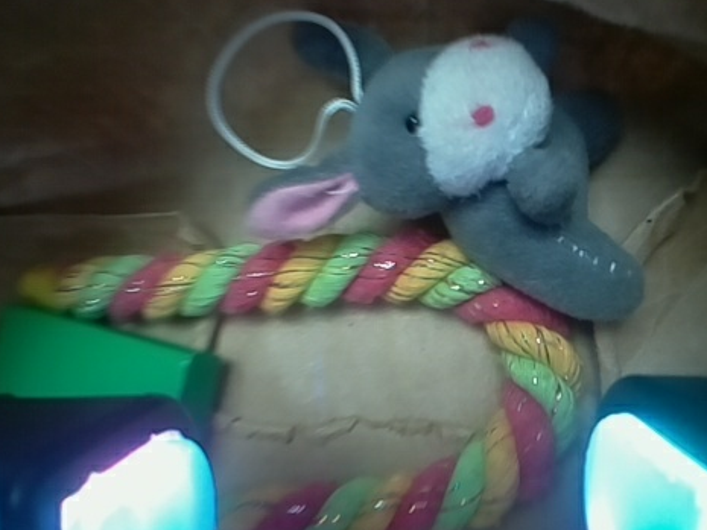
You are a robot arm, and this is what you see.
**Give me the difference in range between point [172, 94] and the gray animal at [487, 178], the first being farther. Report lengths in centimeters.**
about 4.1 cm

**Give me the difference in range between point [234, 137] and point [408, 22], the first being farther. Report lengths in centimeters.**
about 2.3 cm

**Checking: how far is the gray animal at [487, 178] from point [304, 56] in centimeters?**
about 6.0 cm

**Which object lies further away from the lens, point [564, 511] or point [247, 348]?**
point [247, 348]

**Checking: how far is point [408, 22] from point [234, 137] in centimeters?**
about 5.5 cm

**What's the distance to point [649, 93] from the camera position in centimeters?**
about 11.6 cm

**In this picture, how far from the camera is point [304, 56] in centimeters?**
about 12.2 cm

